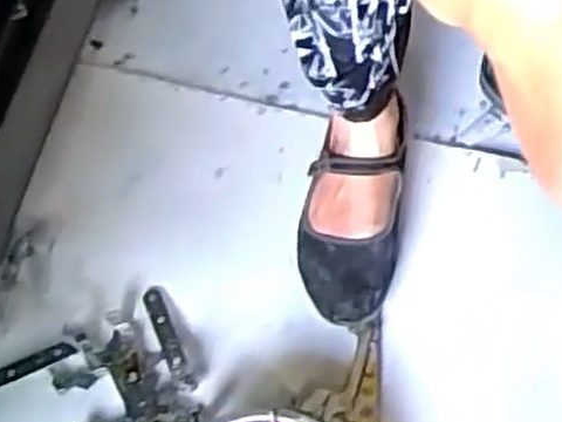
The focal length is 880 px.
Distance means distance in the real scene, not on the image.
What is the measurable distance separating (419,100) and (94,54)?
1.214 ft

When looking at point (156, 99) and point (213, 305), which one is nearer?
point (213, 305)

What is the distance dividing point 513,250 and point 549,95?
0.603 m

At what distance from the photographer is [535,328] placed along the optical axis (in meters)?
0.807

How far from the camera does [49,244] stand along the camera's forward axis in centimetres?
89.4

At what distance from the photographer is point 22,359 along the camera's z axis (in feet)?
2.765

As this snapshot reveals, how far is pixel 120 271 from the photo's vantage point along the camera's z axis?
0.872 meters

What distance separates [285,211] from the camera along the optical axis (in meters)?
0.894

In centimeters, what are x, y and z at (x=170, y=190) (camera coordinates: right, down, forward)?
(-11.3, -2.1, 92.3)

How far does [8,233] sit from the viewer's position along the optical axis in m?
0.881

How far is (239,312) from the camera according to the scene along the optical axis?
84.0 cm

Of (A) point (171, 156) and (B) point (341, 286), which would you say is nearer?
(B) point (341, 286)

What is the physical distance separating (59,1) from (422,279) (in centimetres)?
49.2

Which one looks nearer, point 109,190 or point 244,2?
point 109,190

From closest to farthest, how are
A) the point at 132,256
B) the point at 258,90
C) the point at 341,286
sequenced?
the point at 341,286 < the point at 132,256 < the point at 258,90

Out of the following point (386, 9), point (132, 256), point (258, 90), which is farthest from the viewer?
point (258, 90)

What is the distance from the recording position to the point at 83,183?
0.923m

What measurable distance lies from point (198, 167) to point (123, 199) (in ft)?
0.272

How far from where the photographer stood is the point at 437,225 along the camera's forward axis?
2.879 feet

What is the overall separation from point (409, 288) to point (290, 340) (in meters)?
0.128

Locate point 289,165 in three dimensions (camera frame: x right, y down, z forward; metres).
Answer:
(0.010, -0.047, 0.925)

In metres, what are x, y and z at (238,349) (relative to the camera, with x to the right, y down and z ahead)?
(-0.039, 0.129, 0.821)

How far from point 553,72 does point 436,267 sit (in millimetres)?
605
